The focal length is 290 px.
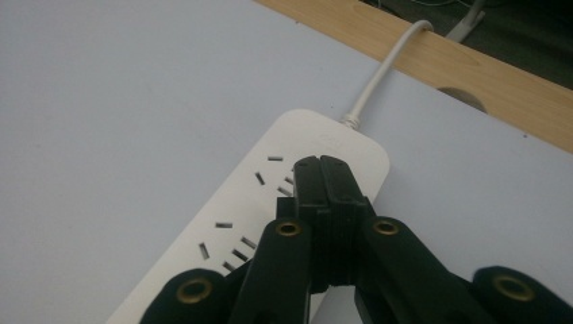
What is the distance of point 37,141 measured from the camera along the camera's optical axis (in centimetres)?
19.3

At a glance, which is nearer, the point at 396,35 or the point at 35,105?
the point at 35,105

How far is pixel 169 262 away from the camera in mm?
124

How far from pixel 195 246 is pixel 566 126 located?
0.947ft

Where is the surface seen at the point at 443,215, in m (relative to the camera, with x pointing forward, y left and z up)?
(0.172, -0.093, -0.032)

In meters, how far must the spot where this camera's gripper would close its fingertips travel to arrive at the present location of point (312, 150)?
0.045

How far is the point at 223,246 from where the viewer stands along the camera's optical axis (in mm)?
128

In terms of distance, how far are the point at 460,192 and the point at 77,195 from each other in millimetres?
231

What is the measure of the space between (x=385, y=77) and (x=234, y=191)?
15.5 centimetres

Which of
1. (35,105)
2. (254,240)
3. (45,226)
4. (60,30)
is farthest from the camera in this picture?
(60,30)

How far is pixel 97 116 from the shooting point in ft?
0.671

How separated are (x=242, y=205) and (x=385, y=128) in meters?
0.118

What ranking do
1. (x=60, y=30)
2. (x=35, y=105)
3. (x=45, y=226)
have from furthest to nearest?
(x=60, y=30) → (x=35, y=105) → (x=45, y=226)

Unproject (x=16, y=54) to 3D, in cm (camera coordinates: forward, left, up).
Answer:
(23.5, 21.6, 8.6)

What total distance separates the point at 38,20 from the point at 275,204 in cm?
28.4

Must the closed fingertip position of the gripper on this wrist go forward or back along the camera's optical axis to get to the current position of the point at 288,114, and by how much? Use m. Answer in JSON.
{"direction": "forward", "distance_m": 0.056}

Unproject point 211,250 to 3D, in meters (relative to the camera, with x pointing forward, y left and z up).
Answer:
(0.127, 0.032, -0.039)

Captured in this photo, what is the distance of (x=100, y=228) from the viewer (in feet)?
0.537

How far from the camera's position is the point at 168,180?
180 millimetres

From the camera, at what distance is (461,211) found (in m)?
0.173

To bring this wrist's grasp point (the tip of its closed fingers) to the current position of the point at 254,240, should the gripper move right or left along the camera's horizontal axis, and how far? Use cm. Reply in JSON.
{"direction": "left", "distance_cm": 2.3}

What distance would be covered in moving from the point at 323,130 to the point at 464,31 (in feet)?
4.878

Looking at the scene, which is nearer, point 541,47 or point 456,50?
point 456,50

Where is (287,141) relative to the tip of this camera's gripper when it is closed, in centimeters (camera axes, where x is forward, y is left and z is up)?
(4.6, 0.8, 1.8)

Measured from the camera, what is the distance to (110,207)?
0.558 feet

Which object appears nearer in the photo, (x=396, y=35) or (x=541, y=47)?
(x=396, y=35)

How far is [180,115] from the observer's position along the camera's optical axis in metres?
0.207
